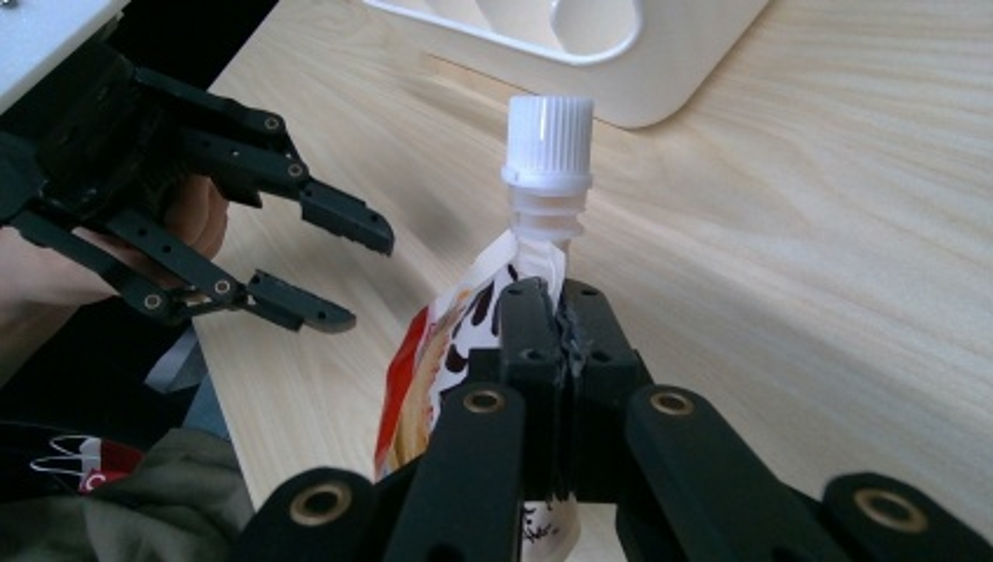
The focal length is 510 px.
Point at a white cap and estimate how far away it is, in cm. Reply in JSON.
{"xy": [549, 120], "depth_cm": 10.2}
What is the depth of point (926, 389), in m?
0.13
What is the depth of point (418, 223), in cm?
26.9
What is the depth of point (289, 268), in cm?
31.9
